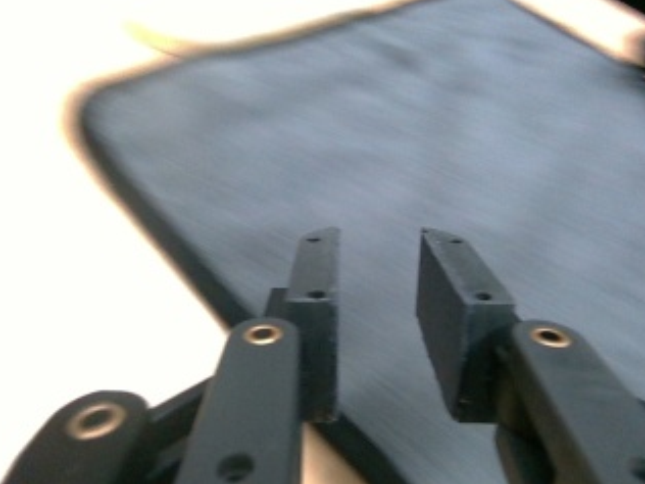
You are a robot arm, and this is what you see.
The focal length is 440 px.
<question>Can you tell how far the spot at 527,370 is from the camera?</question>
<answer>The depth is 0.062 m.</answer>
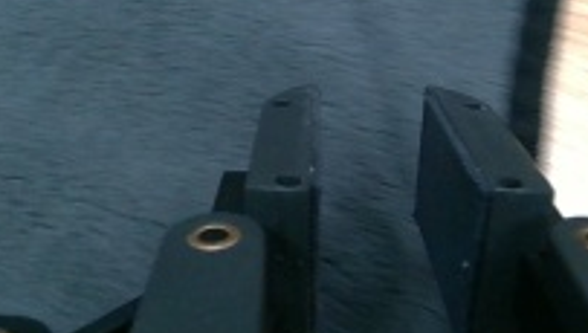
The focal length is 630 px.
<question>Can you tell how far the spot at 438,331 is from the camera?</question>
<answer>The depth is 0.112 m.</answer>
